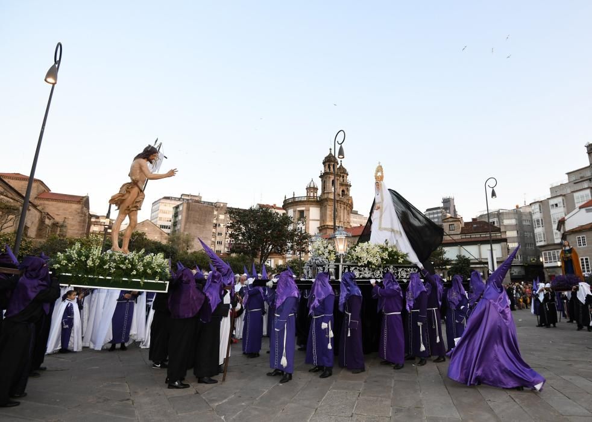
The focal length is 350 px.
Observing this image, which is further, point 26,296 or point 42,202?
point 42,202

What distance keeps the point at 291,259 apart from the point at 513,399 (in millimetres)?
60518

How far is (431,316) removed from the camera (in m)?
8.49

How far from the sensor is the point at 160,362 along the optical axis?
7.60 m

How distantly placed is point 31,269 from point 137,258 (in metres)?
1.47

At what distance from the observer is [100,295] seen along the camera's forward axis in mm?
10234

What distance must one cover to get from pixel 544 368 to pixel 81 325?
11.6m

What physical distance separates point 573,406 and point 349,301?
3.80m

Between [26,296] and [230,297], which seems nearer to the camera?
[26,296]

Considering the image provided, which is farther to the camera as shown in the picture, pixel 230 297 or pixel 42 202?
pixel 42 202

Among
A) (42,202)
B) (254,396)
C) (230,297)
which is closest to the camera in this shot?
(254,396)

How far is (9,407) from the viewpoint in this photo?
16.3ft

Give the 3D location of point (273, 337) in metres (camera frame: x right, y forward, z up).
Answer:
(-0.44, 7.02, -2.53)

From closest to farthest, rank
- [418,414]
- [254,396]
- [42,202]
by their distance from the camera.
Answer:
[418,414] < [254,396] < [42,202]

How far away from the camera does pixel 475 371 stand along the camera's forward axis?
19.4 feet

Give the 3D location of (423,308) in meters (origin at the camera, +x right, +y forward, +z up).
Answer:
(2.86, 7.90, -2.19)

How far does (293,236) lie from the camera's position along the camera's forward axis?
35.4 m

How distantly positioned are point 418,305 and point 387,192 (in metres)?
3.75

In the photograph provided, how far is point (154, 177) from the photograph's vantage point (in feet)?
25.3

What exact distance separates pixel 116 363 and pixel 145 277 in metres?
3.52

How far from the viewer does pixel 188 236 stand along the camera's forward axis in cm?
7481

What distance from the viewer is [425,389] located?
593cm

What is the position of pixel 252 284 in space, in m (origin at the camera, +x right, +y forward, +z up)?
(-1.18, 9.48, -1.99)
